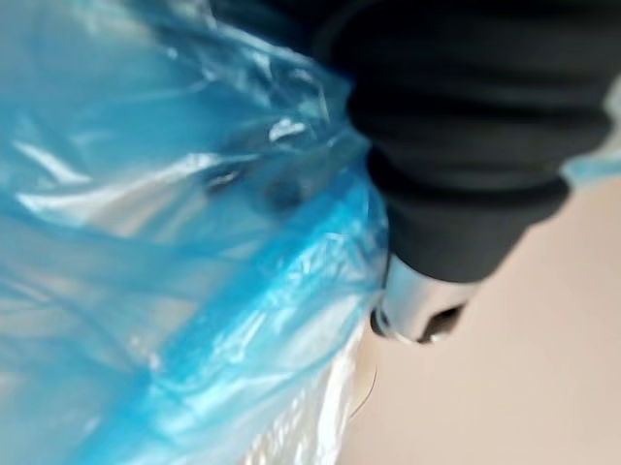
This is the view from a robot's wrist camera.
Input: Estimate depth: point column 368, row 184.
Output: 7.0 inches.
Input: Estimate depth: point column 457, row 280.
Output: 7.7 inches.
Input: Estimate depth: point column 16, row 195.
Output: 6.6 inches.
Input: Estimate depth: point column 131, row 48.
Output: 6.9 inches.
